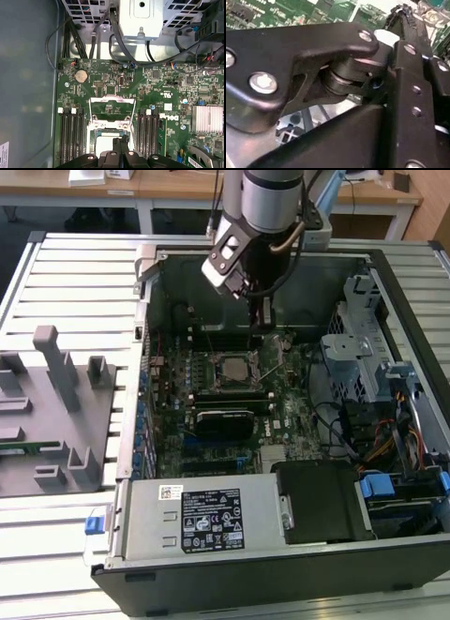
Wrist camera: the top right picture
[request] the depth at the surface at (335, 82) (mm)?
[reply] 115
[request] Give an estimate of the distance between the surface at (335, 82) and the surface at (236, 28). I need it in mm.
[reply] 162
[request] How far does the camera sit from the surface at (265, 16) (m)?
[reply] 0.238
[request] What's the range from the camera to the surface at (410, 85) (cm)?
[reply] 9.5
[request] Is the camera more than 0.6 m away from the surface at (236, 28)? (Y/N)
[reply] N
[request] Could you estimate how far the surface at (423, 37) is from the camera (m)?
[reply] 0.149
